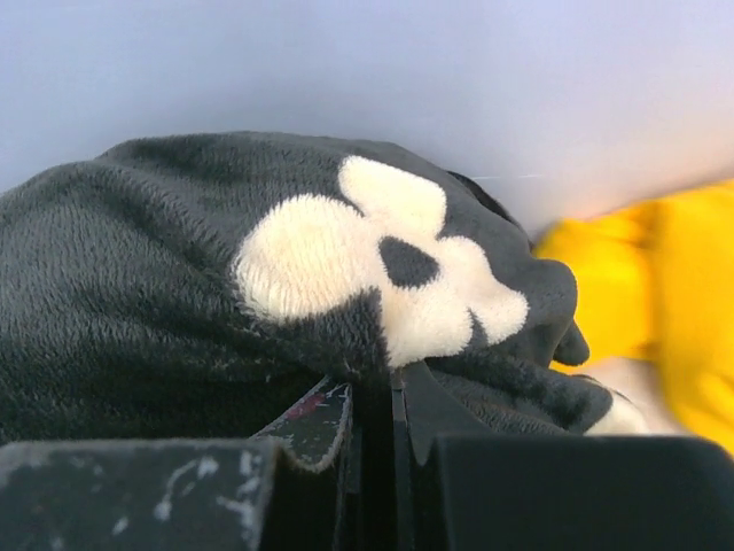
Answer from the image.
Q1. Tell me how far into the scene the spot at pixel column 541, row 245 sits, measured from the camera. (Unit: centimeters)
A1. In camera coordinates, the spot at pixel column 541, row 245 has a depth of 39.8 cm.

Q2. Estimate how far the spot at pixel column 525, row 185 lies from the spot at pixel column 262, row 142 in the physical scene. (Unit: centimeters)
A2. Measured point to point, the spot at pixel column 262, row 142 and the spot at pixel column 525, row 185 are 23.4 cm apart.

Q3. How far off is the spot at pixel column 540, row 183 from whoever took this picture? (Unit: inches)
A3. The spot at pixel column 540, row 183 has a depth from the camera of 13.1 in.

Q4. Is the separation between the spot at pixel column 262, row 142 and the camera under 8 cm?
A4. no

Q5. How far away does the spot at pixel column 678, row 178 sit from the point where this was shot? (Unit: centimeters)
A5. The camera is separated from the spot at pixel column 678, row 178 by 34.7 cm.

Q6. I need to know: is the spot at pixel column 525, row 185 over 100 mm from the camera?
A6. yes

